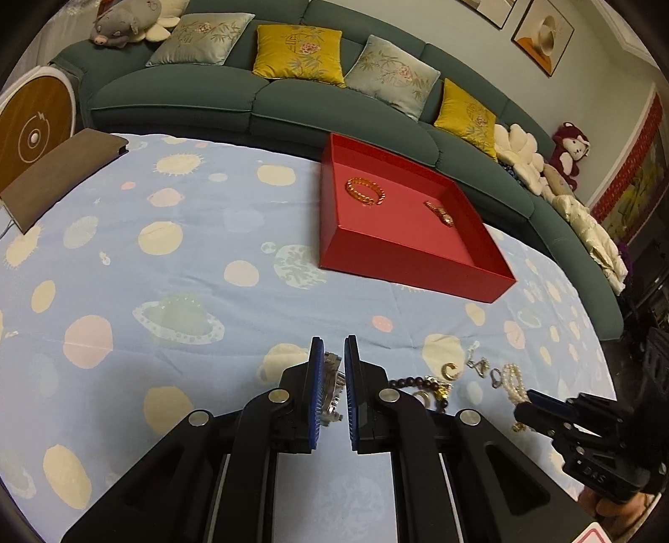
am i right that the silver watch at (331,388) is further from camera than the spot at pixel (217,428)
1: Yes
2: No
1
hey which is further back, the green sofa at (259,100) or the blue spotted cloth at (167,268)
1: the green sofa
2: the blue spotted cloth
1
Relative to the spot at pixel (143,287), how far back does the spot at pixel (500,310) sit?
1: 198 mm
2: 95 mm
3: 137 mm
3
Estimate how far from the lens the spot at pixel (327,108) is.
1: 522 mm
2: 755 mm
3: 1090 mm
4: 1575 mm
2
Compute the depth of the spot at pixel (395,356) in camera coordinates.
1: 60 mm
2: 33 mm
3: 110 mm
4: 202 mm
4
Depth check: is the spot at pixel (437,127) in front of the spot at pixel (311,61) from the camera's point of view?
1: No
2: Yes
1
What's the length of the vector from the silver watch at (331,388) to the spot at pixel (395,356)?
1: 45 mm
2: 113 mm
3: 71 mm
4: 28 mm
3
